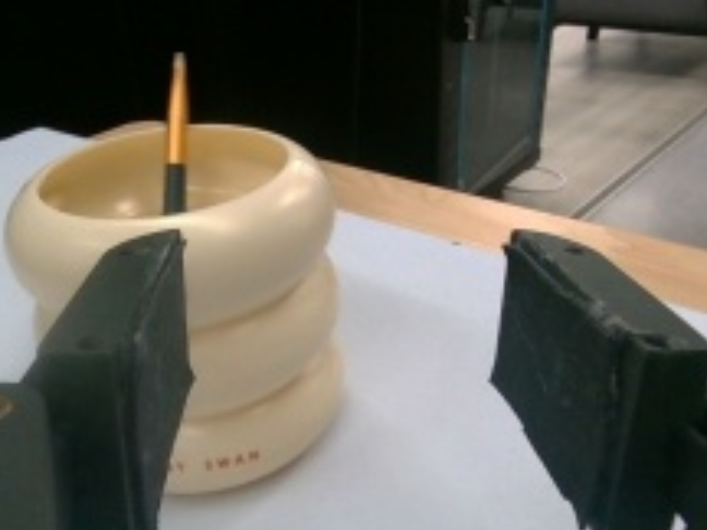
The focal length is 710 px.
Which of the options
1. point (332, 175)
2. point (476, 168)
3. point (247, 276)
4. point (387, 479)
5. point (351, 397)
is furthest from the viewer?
point (476, 168)

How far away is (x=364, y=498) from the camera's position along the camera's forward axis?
0.227 m

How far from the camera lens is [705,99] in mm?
2841

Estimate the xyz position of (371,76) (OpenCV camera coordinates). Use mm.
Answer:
(35, -394, 1534)

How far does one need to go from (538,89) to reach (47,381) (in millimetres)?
2173

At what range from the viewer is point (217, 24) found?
1.387 metres

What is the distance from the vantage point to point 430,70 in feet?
4.998

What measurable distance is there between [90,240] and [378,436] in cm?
12.4

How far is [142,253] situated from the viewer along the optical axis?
101 millimetres

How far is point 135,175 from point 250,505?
0.404 ft

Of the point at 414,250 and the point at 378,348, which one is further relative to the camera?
the point at 414,250

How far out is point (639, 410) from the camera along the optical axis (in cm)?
7.3

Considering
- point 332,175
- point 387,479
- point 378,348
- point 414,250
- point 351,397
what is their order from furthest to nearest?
point 332,175, point 414,250, point 378,348, point 351,397, point 387,479

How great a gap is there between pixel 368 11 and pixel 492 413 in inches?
52.36

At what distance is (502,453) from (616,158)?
2304 mm

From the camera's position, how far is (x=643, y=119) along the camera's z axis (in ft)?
8.817

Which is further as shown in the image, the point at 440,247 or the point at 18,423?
the point at 440,247

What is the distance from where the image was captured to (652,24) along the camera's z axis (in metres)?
3.059

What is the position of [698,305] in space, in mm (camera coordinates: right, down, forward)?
(168, 21, 358)

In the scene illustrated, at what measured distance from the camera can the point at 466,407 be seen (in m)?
0.266

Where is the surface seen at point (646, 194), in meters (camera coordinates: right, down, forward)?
(0.835, -0.198, 2.114)

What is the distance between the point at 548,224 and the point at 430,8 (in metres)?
1.124

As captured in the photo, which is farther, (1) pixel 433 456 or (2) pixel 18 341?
(2) pixel 18 341
